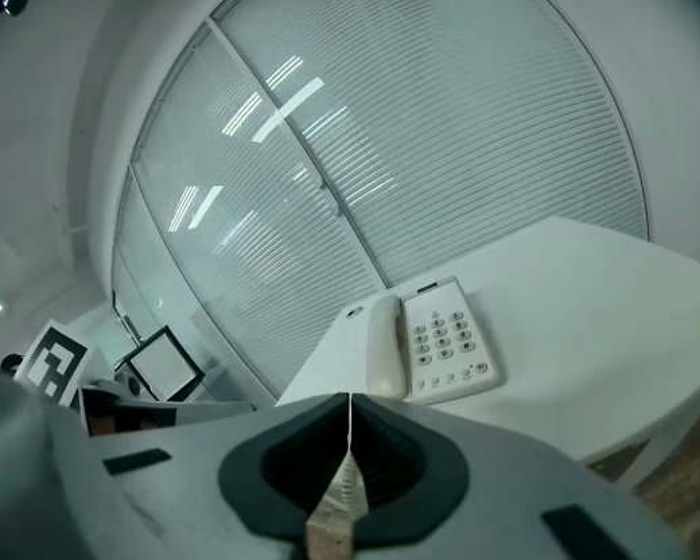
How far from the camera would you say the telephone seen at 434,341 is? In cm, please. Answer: Its depth is about 25.9 cm.
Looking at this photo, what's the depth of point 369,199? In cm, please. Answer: 65.1 cm, roughly.
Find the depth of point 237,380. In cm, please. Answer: Roughly 137.0 cm.
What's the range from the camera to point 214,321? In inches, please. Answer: Its depth is about 45.5 in.
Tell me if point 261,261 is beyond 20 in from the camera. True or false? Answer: True
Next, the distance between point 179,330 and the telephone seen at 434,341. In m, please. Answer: About 1.981 m, straight-line.
